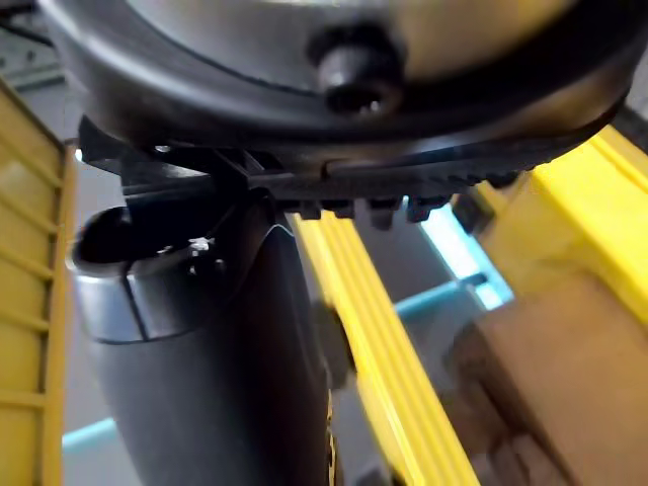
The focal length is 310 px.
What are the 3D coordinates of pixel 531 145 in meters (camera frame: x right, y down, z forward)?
(0.037, -0.019, 0.057)

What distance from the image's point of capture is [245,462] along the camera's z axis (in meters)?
0.066

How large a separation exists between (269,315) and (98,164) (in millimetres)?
54

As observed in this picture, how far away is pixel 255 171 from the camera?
0.226 feet

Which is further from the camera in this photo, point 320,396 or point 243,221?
point 320,396

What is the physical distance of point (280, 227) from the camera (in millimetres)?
80

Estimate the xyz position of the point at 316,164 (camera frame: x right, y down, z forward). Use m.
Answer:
(-0.003, -0.017, 0.064)

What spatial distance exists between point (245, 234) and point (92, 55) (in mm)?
38

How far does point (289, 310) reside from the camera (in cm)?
7.6

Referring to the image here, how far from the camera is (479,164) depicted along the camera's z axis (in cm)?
6.2

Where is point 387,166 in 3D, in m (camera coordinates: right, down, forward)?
(0.012, -0.017, 0.065)

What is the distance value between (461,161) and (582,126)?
0.021 meters

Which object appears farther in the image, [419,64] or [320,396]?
[320,396]

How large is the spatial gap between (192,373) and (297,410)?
32mm

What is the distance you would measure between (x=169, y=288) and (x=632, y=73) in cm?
8.8

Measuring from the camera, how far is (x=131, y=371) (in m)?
0.057

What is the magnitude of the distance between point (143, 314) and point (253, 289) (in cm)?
2.0

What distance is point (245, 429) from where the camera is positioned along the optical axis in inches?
2.50

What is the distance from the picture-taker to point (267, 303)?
0.068 meters

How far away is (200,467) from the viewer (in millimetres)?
65

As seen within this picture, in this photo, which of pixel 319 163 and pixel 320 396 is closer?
pixel 319 163
